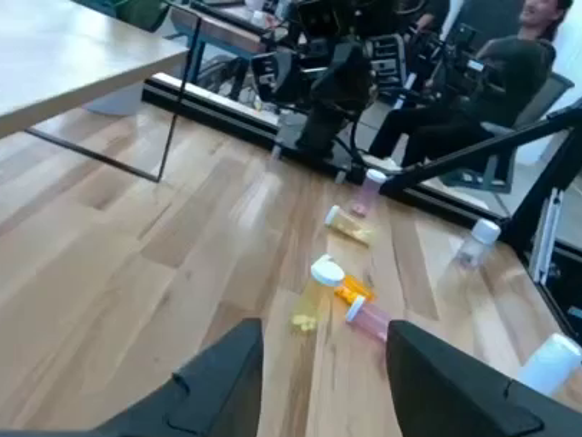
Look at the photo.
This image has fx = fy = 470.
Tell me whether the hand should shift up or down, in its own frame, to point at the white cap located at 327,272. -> Down.
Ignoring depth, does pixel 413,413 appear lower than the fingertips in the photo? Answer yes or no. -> Yes.
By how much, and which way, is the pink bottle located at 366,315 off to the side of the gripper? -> Right 0.059 meters.
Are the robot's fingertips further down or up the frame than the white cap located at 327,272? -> Down.
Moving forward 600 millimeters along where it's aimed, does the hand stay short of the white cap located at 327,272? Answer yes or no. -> No.
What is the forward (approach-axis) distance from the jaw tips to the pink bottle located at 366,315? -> 0.296 meters.
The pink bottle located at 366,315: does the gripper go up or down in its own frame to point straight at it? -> Down.
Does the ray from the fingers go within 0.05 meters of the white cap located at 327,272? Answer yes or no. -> No.
